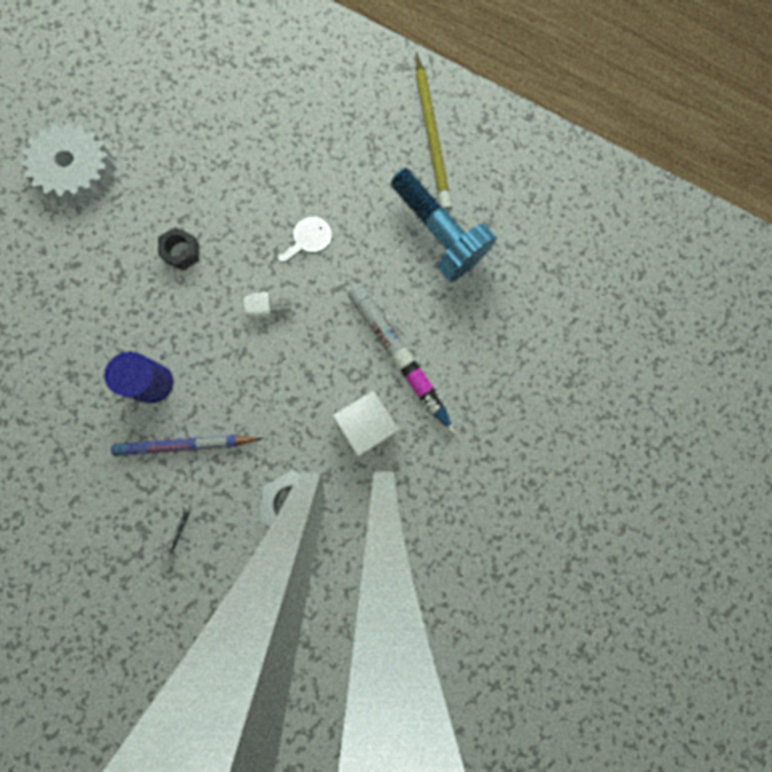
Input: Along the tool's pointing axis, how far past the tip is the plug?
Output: 23.9 centimetres.
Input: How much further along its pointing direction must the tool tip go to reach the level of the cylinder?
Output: 17.7 centimetres.
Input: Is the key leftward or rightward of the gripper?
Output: Left.
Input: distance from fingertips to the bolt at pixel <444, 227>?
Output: 27.3 centimetres.
